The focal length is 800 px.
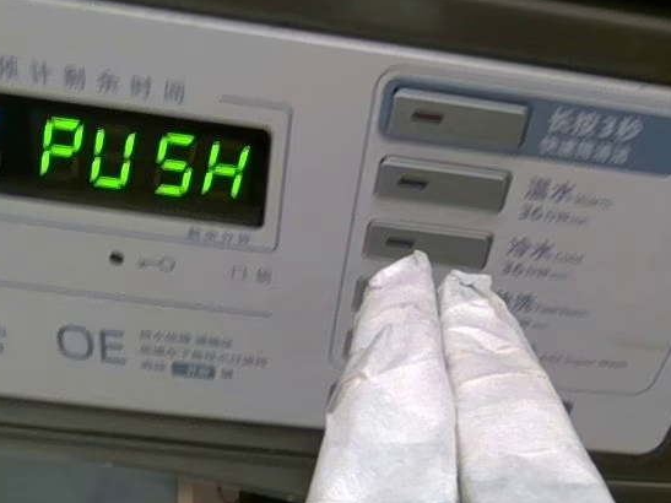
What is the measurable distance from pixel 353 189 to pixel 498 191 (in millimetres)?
30

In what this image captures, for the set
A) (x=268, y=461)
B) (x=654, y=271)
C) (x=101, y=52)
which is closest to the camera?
(x=101, y=52)

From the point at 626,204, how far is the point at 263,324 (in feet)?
0.27

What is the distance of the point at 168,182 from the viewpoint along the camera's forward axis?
16.6 centimetres

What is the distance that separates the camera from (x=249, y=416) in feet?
0.66

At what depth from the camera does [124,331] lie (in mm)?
185

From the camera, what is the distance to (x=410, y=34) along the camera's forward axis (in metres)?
0.15

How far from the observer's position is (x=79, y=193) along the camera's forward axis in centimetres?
16.8

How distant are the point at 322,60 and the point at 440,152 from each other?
2.9cm

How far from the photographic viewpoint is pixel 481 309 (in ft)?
0.40

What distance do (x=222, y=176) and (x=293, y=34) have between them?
0.105 feet

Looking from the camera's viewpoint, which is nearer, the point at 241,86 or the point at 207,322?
the point at 241,86

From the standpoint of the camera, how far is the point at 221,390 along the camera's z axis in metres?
0.20

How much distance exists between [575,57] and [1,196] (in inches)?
4.64

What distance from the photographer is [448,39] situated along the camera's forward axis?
0.500 feet

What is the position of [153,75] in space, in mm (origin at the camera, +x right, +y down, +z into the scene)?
(-33, -32, 152)

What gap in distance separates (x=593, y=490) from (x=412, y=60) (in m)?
0.09

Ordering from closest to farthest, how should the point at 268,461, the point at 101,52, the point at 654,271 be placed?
the point at 101,52
the point at 654,271
the point at 268,461

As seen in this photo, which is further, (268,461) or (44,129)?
(268,461)

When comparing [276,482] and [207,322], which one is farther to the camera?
[276,482]

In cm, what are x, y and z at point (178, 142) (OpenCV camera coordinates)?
(-3.1, -2.1, 16.2)

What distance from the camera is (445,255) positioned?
0.565 ft

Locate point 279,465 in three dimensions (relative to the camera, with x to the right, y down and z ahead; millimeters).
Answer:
(-16, 59, 219)
